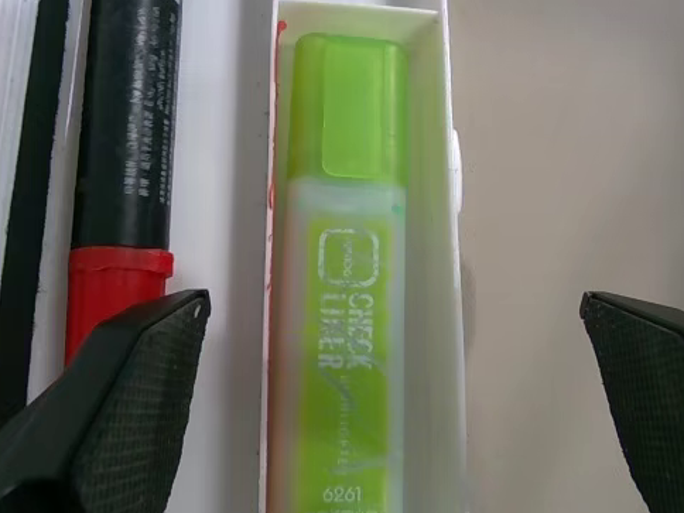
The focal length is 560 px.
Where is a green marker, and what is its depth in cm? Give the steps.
Pixel: (337, 428)
Edge pixels: (278, 317), (403, 319)
Size in pixels = sqrt((403 - 278)**2 + (319 - 317)**2) = 125 px
Physical size ~ 2.6 cm
Depth = focal length * physical size / size in pixels = 560 * 2.6 / 125 = 11.6 cm
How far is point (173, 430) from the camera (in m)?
0.083
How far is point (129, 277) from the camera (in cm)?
10.4
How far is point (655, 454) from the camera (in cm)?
7.9
